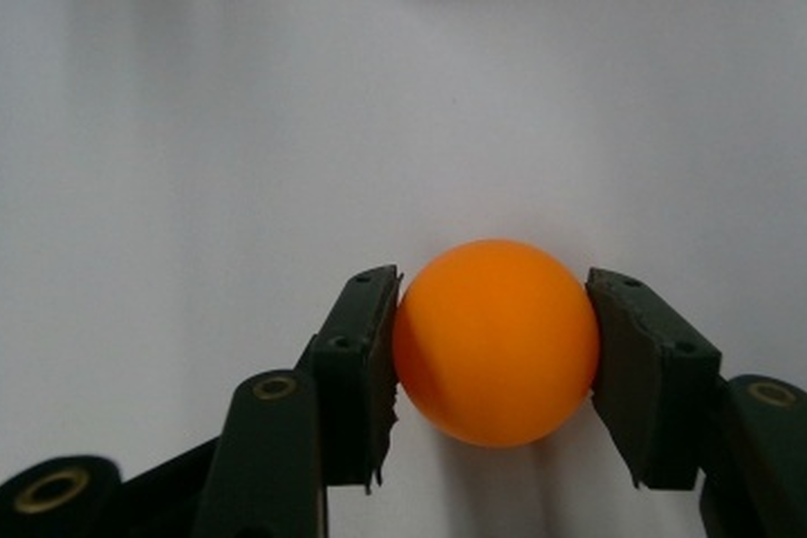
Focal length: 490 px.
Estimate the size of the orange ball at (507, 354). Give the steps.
Physical span ~ 3.2 cm
Opposite edges: (422, 270), (568, 415)
Span in the image = sqrt((568 - 422)**2 + (415 - 270)**2) = 206 px
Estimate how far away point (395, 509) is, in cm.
10.8
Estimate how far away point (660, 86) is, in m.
0.127
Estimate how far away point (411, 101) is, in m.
0.134
